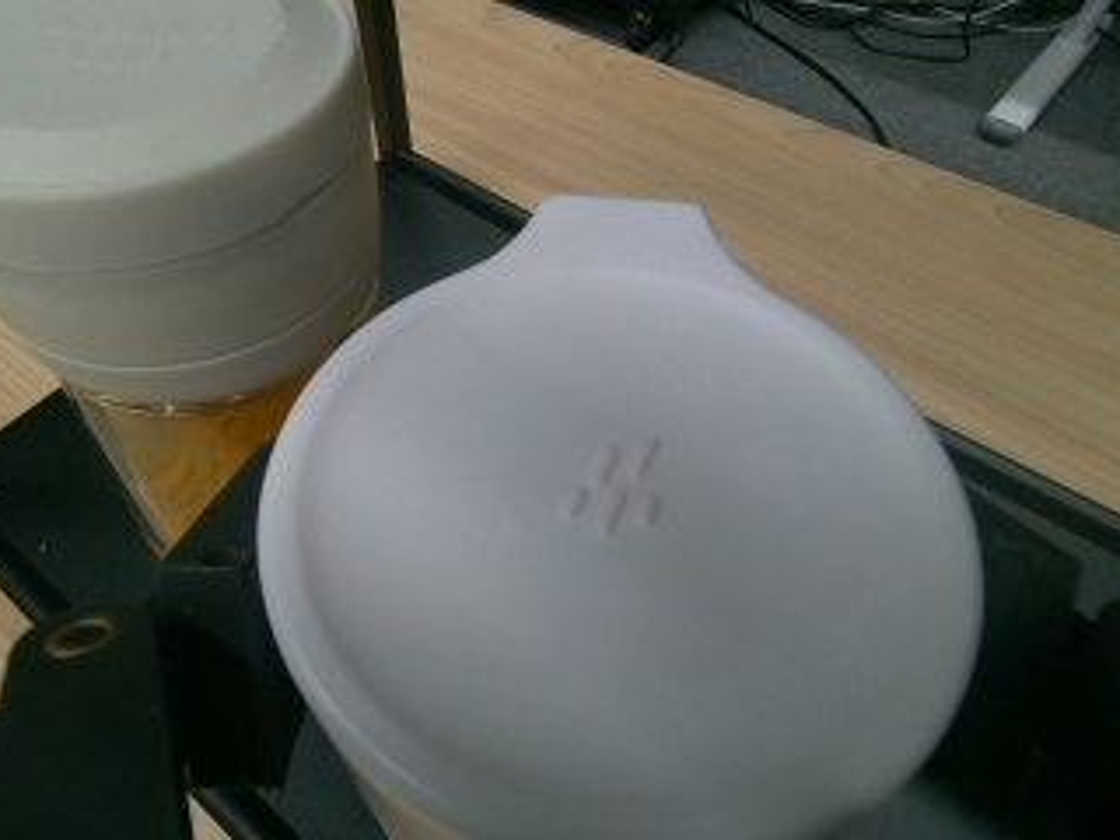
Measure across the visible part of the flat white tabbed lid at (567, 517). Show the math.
True span ≈ 5.2 cm
Edges: (260, 517), (967, 517)
Span in the image = 967 - 260 = 707 px
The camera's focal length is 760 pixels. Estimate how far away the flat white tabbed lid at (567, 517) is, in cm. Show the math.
Depth = focal length * true span / span in the image = 760 * 5.2 / 707 = 5.6 cm
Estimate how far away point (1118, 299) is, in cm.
27.5
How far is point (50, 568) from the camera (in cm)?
19.9
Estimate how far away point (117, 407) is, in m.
0.107
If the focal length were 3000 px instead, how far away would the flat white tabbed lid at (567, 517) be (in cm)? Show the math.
Depth = focal length * true span / span in the image = 3000 * 5.2 / 707 = 22.1 cm
